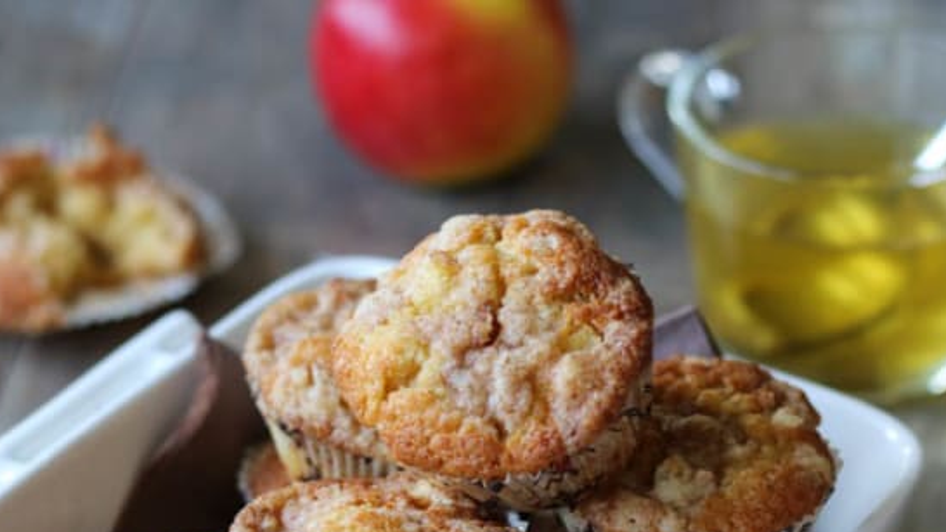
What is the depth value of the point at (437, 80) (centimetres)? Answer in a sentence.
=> The point at (437, 80) is at a depth of 83.3cm.
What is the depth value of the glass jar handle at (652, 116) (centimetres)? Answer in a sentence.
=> The glass jar handle at (652, 116) is at a depth of 84.8cm.
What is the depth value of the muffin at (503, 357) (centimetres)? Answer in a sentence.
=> The muffin at (503, 357) is at a depth of 52.8cm.
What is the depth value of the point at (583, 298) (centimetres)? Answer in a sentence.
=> The point at (583, 298) is at a depth of 53.4cm.
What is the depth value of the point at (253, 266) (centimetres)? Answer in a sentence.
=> The point at (253, 266) is at a depth of 82.2cm.
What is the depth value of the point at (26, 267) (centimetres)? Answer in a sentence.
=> The point at (26, 267) is at a depth of 77.0cm.
